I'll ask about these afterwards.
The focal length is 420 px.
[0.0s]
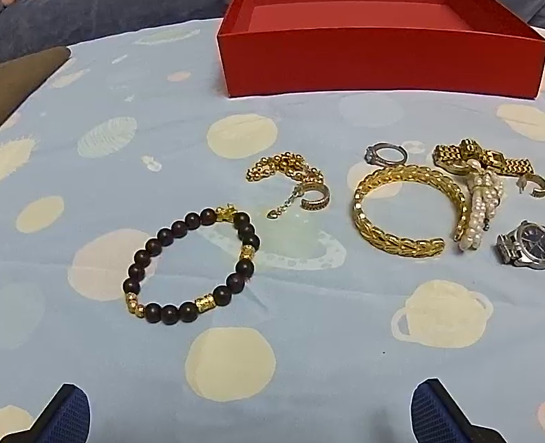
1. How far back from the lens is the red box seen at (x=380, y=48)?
about 10.6 inches
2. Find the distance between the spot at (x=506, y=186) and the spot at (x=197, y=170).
about 7.0 inches
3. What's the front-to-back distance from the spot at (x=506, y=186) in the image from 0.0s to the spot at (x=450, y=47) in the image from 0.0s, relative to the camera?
about 1.9 inches
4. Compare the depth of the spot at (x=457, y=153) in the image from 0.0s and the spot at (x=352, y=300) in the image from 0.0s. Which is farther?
the spot at (x=457, y=153) in the image from 0.0s
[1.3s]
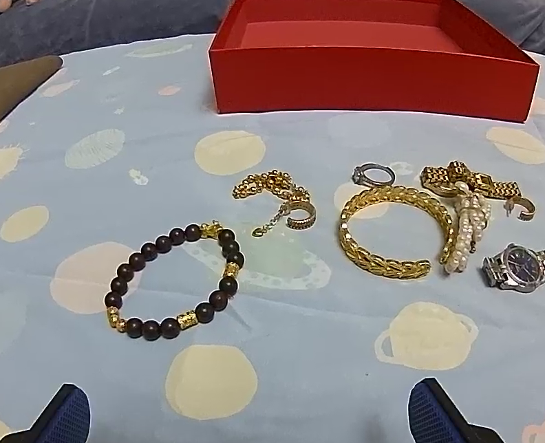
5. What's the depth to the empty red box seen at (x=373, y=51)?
about 10.4 inches
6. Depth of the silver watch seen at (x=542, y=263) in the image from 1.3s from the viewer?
about 7.1 inches
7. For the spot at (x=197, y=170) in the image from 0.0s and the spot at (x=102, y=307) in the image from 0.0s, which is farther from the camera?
the spot at (x=197, y=170) in the image from 0.0s
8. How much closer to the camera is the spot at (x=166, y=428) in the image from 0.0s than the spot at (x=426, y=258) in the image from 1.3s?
2.1 inches
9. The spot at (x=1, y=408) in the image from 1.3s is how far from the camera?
about 5.5 inches
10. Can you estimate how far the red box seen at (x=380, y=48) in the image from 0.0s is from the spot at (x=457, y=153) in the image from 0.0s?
about 3.7 inches
